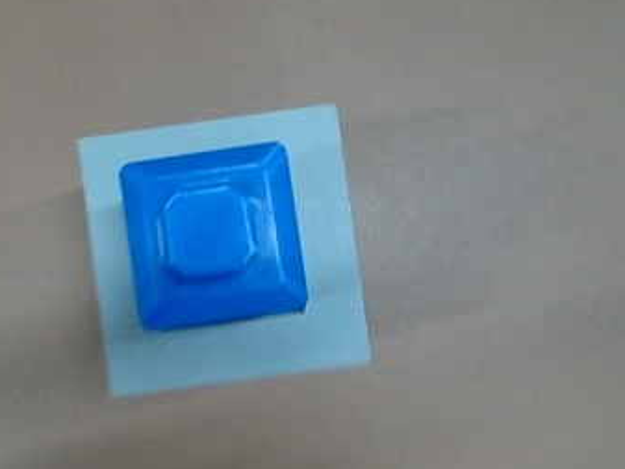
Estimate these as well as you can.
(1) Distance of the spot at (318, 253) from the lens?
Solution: 25.1 centimetres
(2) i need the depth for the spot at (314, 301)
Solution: 25.0 centimetres
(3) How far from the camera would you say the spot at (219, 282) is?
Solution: 19.3 centimetres
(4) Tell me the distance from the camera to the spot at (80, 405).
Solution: 31.6 centimetres
